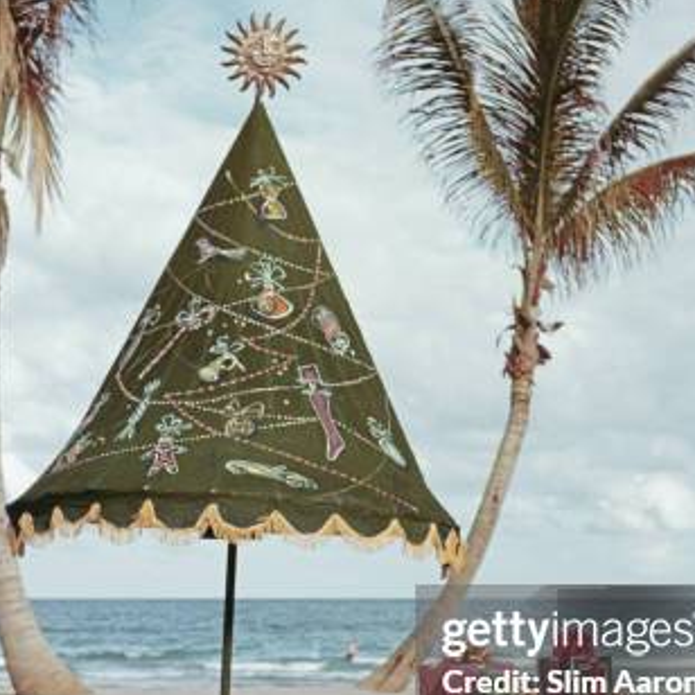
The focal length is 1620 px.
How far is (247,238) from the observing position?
5969 millimetres

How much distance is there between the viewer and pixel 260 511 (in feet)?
17.2

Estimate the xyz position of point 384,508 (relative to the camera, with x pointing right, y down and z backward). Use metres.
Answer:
(0.13, 0.55, -5.48)

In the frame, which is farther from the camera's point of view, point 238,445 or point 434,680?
point 434,680

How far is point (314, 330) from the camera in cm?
580

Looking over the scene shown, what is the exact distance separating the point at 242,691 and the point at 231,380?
11180 mm

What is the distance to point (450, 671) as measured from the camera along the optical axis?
6.29 meters

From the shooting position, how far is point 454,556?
572 centimetres

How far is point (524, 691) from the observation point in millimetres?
6409

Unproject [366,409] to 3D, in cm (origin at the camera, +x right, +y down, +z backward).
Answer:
(7, 22, -578)

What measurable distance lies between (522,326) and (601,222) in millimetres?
1179

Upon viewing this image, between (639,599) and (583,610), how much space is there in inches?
50.1

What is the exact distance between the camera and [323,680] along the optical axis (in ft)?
93.1

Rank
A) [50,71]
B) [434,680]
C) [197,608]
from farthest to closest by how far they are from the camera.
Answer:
1. [197,608]
2. [50,71]
3. [434,680]

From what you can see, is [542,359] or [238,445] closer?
[238,445]

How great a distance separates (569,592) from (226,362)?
25.5 metres

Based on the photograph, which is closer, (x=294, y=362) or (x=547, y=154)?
(x=294, y=362)

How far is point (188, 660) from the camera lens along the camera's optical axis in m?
33.9

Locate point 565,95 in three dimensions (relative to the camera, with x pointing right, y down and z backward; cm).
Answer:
(179, -206, -1347)

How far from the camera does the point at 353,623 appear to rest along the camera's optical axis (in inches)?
1764

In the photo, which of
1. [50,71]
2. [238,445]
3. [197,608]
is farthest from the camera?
[197,608]

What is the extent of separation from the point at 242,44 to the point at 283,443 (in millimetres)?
1651

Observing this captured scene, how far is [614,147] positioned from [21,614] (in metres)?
6.31
